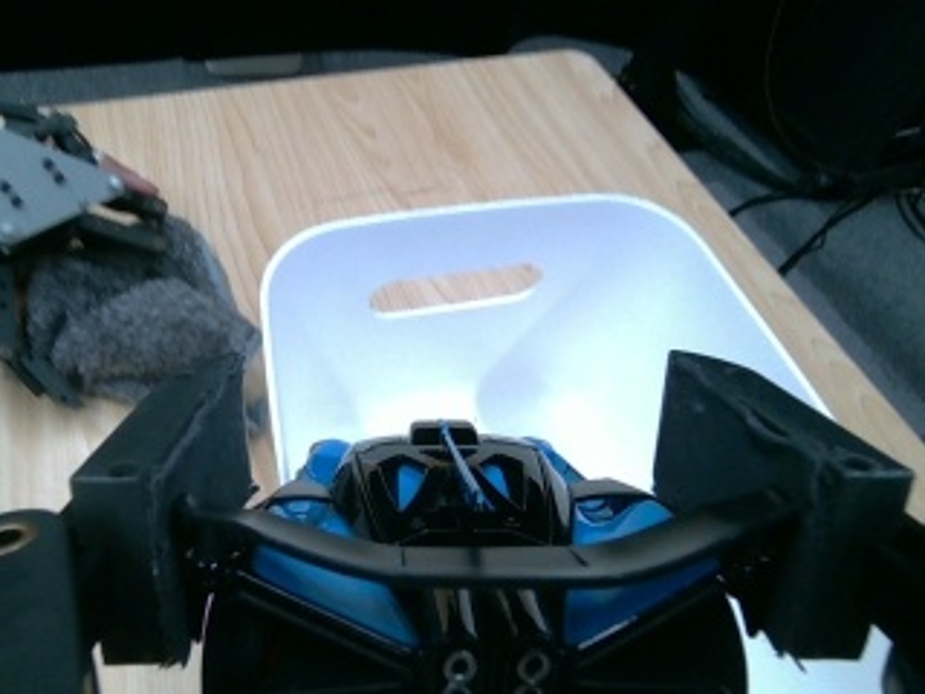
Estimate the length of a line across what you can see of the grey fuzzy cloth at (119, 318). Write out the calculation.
Physical size ≈ 11.8 cm
Opposite edges: (32, 351), (228, 279)
Size in the image = √((228 − 32)² + (351 − 279)²) = 209 px
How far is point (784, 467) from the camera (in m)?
0.073
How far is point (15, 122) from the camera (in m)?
0.290
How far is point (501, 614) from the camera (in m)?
0.065
